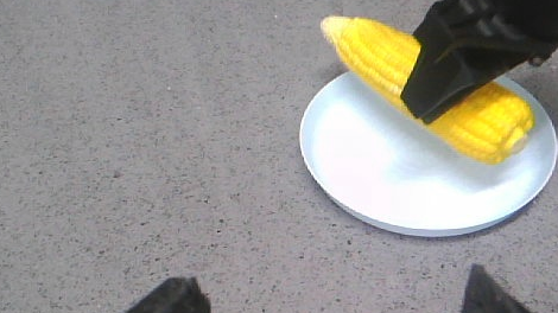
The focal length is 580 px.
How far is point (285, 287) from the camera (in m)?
0.359
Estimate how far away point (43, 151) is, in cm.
44.8
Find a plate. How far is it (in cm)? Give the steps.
Position in the image: (382, 166)
Endpoints: (302, 152), (556, 159)
Apparent span = √((556 - 302)² + (159 - 152)²) = 254 px
Real span ≈ 17.6 cm
Depth = focal length · real span / apparent span = 580 · 17.6 / 254 = 40.2 cm
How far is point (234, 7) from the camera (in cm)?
58.1
